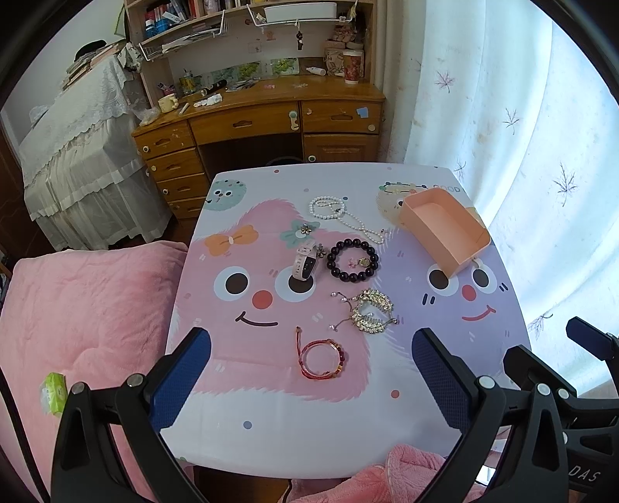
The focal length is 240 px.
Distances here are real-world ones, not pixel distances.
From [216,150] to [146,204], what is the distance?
52.9 centimetres

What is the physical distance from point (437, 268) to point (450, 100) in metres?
0.48

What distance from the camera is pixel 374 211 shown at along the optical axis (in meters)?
0.49

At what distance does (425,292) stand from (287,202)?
33.4 cm

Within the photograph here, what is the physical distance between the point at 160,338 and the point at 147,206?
38.91 inches

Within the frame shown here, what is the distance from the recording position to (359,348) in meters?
0.33

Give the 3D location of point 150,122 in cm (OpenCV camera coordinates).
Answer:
(-76.4, -63.6, 84.0)

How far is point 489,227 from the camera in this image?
439 mm

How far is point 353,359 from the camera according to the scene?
1.037 ft

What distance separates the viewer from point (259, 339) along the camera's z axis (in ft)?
1.12

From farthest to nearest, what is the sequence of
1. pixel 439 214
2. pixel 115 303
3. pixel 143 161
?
pixel 143 161 → pixel 115 303 → pixel 439 214

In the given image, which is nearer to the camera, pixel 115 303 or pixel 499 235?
pixel 499 235

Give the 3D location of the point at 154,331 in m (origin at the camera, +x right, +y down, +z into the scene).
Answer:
(-0.413, 0.209, 0.512)

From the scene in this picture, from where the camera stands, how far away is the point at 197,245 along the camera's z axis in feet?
1.50

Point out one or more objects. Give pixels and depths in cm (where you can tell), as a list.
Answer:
- cartoon-print table (271, 427): 26.2 cm
- dark bead bracelet (352, 260)
- pearl necklace (341, 215)
- wooden desk (263, 120): 87.9 cm
- red string bracelet (322, 359)
- green packet (52, 394)

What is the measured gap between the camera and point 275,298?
0.38 meters

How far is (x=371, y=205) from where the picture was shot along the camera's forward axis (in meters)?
0.50

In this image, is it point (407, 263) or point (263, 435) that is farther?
point (407, 263)
